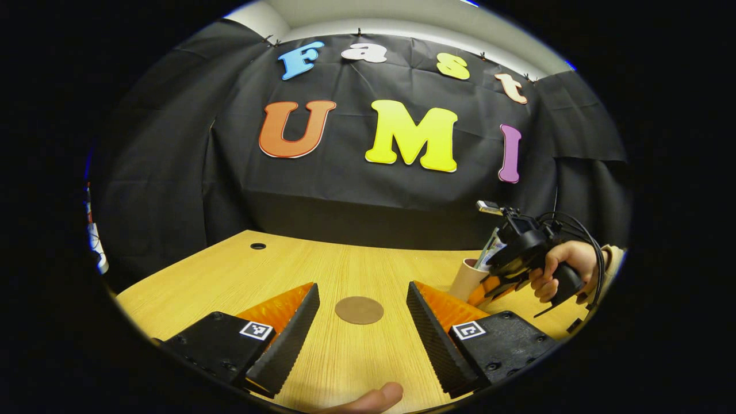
- estimated depth of pixel (272,176): 571 millimetres
- nearer to lens (pixel (257,295) / pixel (215,152)): pixel (257,295)
- pixel (329,248) range from camera: 589 millimetres
- pixel (491,142) z-depth: 590 millimetres
- distance from camera to pixel (329,149): 582 millimetres
